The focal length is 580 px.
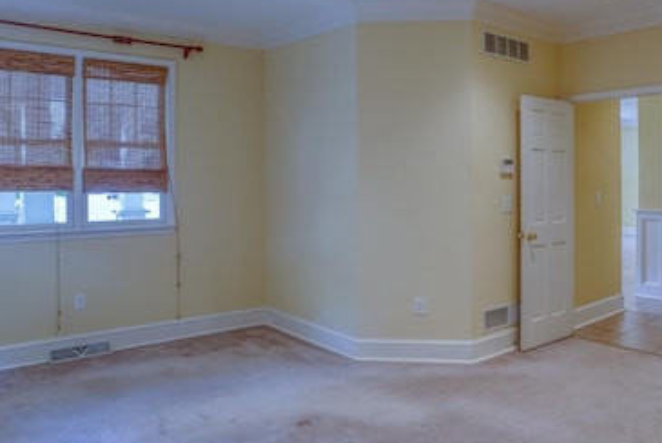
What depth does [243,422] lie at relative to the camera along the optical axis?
134 inches

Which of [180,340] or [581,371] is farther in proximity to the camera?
[180,340]

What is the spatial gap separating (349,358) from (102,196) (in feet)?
7.82

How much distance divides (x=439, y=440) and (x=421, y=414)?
32 centimetres

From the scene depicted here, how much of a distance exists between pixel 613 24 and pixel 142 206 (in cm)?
422

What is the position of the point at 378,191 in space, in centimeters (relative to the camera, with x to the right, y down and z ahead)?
(37, -24, 445)

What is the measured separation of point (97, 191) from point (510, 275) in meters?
3.39

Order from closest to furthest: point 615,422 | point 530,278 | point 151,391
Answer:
point 615,422
point 151,391
point 530,278

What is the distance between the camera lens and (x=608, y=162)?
566 cm

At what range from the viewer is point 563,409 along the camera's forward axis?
352 cm

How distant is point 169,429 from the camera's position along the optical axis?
3342mm

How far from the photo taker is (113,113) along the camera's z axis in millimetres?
4750

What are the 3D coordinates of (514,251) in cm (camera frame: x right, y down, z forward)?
(148, 23, 467)

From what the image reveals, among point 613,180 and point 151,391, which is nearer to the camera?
point 151,391

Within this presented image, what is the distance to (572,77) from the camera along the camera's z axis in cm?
498

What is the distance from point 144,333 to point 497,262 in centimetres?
296

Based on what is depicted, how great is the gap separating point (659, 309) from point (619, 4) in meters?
3.29

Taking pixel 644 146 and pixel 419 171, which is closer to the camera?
pixel 419 171

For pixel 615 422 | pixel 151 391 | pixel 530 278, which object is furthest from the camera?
pixel 530 278

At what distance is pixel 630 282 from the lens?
24.0 ft

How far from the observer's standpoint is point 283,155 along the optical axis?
5.26 m

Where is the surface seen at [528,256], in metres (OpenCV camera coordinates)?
(1.59, 0.28, 4.64)

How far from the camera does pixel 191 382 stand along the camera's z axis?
13.4ft
